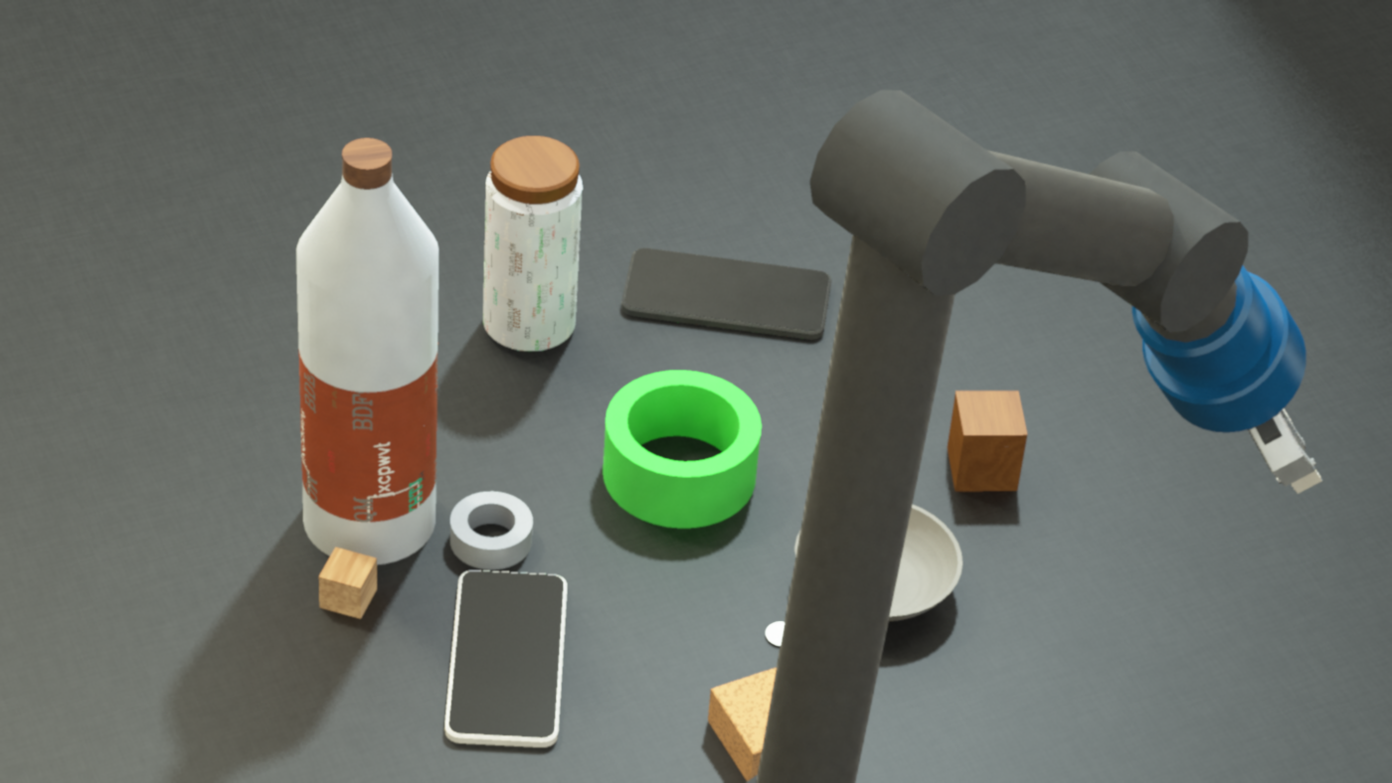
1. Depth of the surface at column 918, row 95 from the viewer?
2.61 metres
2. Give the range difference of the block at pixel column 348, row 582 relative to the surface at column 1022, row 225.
0.61 metres
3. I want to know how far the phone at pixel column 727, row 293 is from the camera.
2.41 metres
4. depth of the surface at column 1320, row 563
2.25 metres
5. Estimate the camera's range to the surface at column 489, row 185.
2.29 metres
